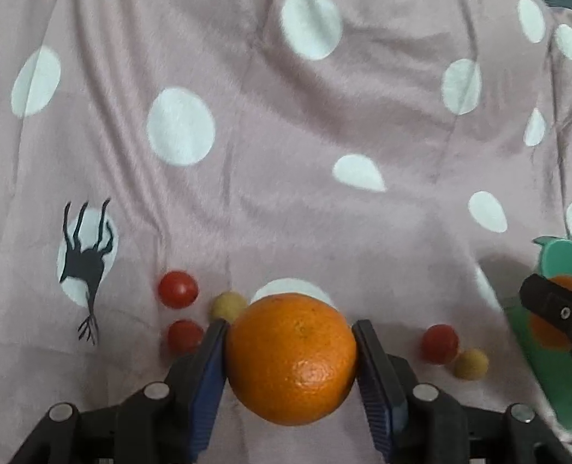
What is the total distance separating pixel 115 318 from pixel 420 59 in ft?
1.208

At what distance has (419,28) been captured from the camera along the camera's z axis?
0.943ft

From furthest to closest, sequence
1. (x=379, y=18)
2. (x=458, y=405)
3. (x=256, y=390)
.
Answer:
(x=379, y=18) → (x=256, y=390) → (x=458, y=405)

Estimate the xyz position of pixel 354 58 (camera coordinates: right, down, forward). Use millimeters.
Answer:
(67, -175, 300)

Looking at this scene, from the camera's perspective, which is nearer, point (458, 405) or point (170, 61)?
point (458, 405)

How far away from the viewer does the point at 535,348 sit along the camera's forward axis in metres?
0.195

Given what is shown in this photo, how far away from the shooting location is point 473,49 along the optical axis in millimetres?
307

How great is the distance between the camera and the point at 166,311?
8.96 inches

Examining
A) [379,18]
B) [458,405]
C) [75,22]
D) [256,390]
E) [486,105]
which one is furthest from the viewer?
[486,105]

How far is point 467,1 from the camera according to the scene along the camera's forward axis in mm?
279

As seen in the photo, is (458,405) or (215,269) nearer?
(458,405)

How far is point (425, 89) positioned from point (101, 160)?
1.093ft

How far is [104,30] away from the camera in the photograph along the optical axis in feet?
0.748

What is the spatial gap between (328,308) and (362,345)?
0.016 meters

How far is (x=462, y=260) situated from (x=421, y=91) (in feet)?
0.629

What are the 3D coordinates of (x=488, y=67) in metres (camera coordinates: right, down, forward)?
(0.247, -0.206, 0.323)

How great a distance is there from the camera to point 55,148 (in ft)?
0.748

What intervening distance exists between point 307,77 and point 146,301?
24.7cm

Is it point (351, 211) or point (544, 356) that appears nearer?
point (544, 356)

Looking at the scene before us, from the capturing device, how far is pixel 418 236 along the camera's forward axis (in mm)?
308

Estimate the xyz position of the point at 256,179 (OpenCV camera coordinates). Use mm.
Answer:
(-26, -47, 297)

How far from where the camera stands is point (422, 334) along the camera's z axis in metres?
0.247

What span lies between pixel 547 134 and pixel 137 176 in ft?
1.901
